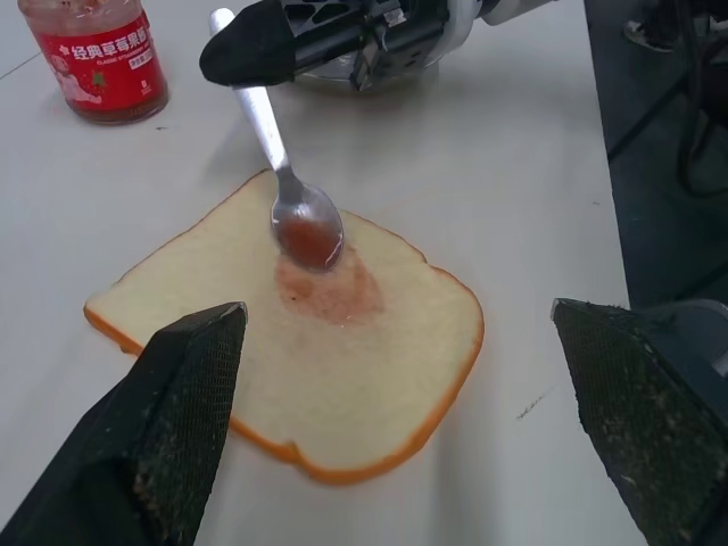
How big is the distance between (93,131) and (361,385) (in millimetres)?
224

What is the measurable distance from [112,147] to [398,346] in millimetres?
202

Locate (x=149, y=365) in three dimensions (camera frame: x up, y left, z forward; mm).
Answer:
(-14, 33, 69)

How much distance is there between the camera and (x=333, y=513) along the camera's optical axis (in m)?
0.14

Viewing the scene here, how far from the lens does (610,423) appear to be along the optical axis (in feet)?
0.26

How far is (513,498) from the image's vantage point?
14.9 cm

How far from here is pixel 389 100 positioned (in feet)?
0.97

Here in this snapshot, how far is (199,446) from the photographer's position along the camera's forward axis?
7.2 cm

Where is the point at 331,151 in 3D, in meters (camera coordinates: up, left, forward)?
(0.073, 0.018, 0.261)

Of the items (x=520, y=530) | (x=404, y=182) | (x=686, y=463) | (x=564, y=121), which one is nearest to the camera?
(x=686, y=463)

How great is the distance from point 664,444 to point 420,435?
99 mm

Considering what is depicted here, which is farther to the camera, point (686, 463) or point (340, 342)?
point (340, 342)

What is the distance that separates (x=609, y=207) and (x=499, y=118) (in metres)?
0.09

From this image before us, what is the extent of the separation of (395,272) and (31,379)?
0.487 feet

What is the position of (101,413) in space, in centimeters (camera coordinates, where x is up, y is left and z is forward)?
(-1.9, 3.6, 6.1)

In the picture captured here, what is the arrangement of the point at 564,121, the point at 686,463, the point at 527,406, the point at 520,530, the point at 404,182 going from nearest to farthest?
1. the point at 686,463
2. the point at 520,530
3. the point at 527,406
4. the point at 404,182
5. the point at 564,121

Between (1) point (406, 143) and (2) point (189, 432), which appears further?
(1) point (406, 143)

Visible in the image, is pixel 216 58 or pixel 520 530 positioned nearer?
pixel 520 530

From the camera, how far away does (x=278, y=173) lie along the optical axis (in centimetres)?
18.9

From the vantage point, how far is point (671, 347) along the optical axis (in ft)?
0.23

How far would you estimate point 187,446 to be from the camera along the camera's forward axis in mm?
68

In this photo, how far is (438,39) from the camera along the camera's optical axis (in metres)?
0.21

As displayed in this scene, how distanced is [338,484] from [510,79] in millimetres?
302
